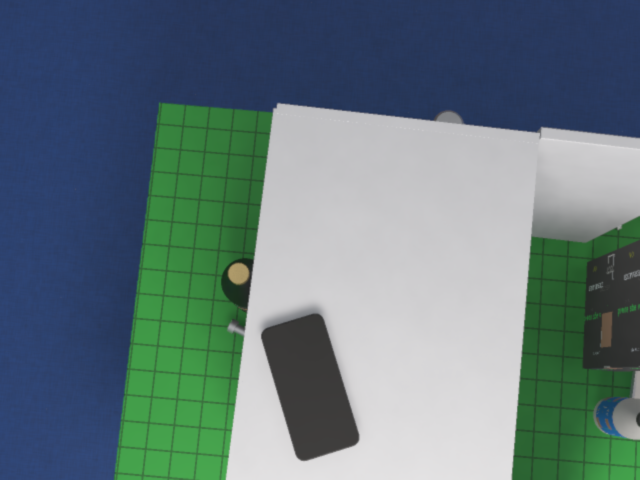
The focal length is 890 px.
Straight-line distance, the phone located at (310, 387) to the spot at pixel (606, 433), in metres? roughly 0.81 meters
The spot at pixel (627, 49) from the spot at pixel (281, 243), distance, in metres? roughly 1.72 meters
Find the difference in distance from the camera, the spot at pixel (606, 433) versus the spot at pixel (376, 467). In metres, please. roughly 0.60 meters
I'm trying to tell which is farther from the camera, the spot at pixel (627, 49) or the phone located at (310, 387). the spot at pixel (627, 49)
